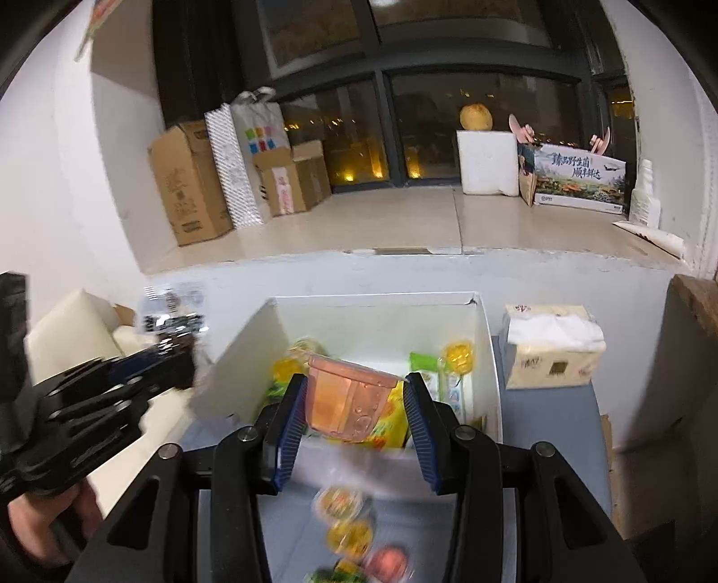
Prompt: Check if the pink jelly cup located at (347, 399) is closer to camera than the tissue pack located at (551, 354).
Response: Yes

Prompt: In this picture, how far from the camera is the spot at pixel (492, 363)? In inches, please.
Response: About 8.3 inches.

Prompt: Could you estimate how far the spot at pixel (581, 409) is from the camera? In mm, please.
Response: 248 millimeters or so.

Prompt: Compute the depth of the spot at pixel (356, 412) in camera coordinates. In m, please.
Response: I'd estimate 0.098 meters.

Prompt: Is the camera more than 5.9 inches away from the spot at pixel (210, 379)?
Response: Yes

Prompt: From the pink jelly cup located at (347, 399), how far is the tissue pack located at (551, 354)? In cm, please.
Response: Somewhere around 28.5 centimeters.

